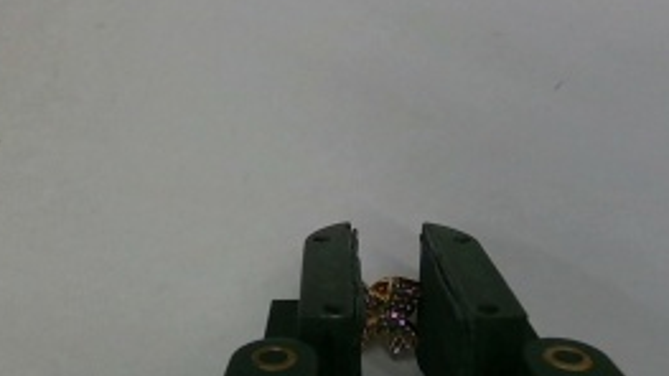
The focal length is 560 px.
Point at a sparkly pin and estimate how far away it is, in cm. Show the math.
Pixel: (395, 290)
Edges: (388, 351), (392, 278)
Span in the image = √((392 - 388)² + (351 - 278)²) = 73 px
True span ≈ 1.2 cm
Depth = focal length × true span / span in the image = 560 × 1.2 / 73 = 9.2 cm
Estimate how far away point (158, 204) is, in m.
0.13
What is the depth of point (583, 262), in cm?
11.7
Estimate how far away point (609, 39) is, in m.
0.14
